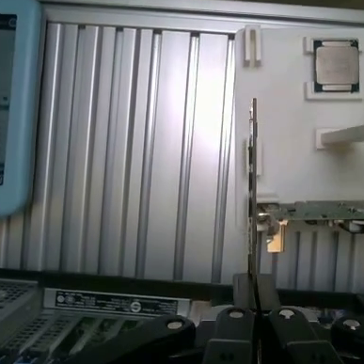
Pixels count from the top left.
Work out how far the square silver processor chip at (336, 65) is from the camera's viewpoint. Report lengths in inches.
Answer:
Its depth is about 14.4 inches.
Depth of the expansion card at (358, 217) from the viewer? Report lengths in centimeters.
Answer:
The expansion card at (358, 217) sits about 30.1 centimeters away.
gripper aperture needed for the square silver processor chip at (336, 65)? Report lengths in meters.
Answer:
Somewhere near 0.045 meters.
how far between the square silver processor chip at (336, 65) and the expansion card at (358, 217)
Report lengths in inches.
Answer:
About 6.0 inches.
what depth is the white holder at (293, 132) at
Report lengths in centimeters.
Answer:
Its depth is about 37.5 centimeters.
